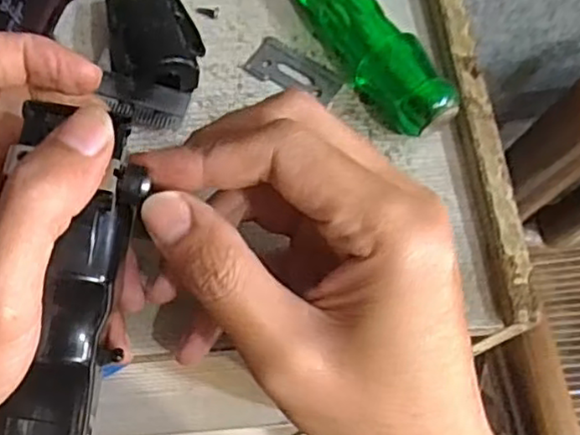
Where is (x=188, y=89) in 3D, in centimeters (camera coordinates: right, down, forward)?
(-4.7, -5.6, 30.3)

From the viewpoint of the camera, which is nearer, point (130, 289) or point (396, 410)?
point (396, 410)

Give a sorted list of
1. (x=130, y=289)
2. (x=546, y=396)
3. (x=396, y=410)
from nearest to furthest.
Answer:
(x=396, y=410), (x=130, y=289), (x=546, y=396)

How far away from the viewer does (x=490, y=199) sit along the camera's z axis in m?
0.305

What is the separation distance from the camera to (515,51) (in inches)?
28.25

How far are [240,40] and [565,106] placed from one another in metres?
0.466

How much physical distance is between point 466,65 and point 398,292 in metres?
0.157

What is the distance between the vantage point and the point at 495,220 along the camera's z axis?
30.1 centimetres

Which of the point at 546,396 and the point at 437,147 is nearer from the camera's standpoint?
the point at 437,147

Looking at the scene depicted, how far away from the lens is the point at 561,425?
2.482 ft

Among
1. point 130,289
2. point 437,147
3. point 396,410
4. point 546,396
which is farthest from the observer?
point 546,396

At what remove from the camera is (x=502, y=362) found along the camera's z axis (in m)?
0.825

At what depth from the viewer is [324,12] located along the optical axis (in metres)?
0.324

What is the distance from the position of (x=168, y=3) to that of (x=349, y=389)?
0.193 meters

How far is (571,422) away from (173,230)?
0.672 m

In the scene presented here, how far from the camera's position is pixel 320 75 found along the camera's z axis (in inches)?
12.69

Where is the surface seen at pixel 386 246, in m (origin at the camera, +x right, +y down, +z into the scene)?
(0.025, 0.010, 0.201)

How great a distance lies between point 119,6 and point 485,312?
20.4 centimetres

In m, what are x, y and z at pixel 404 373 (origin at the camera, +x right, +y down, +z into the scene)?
(0.033, 0.048, 0.209)

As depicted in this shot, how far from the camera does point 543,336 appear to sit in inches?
31.49

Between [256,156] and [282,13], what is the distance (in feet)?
0.483

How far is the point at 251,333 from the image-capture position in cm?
20.6
